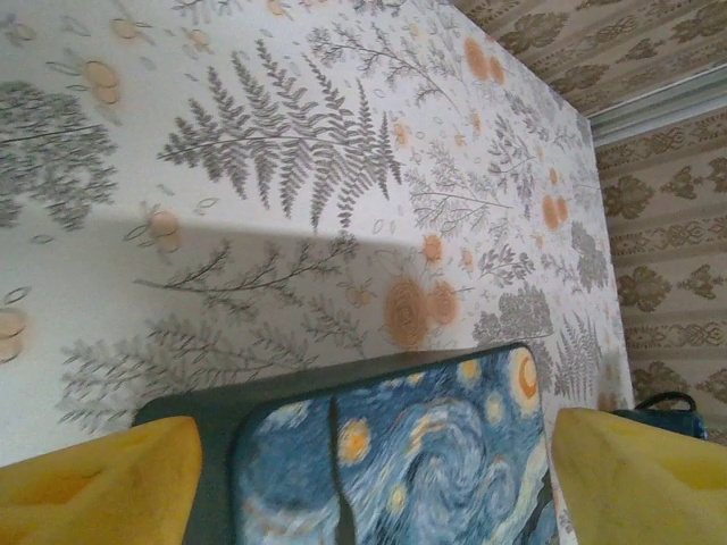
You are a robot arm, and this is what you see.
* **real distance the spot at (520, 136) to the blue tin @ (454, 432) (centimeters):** 37
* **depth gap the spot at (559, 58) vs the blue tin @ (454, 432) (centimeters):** 35
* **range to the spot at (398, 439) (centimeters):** 15
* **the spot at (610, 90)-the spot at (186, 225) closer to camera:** spot at (186, 225)
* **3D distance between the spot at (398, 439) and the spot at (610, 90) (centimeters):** 64
